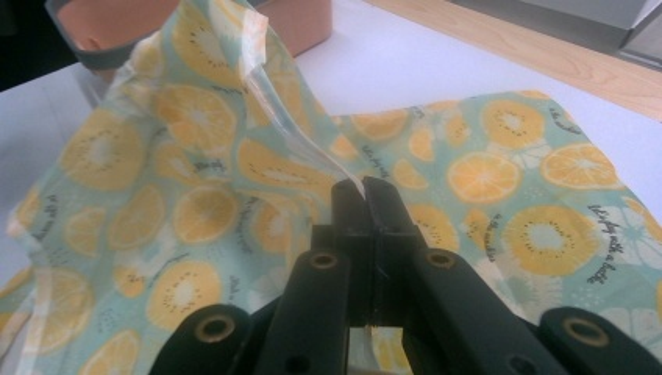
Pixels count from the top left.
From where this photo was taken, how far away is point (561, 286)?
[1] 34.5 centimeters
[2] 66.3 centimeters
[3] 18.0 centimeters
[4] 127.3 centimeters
3
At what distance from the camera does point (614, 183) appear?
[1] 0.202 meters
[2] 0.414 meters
1
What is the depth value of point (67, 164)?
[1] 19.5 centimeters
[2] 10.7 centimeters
1
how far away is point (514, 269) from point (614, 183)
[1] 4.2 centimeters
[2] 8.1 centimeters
2
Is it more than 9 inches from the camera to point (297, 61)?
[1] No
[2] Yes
2
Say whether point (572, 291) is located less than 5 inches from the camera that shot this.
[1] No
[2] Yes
1
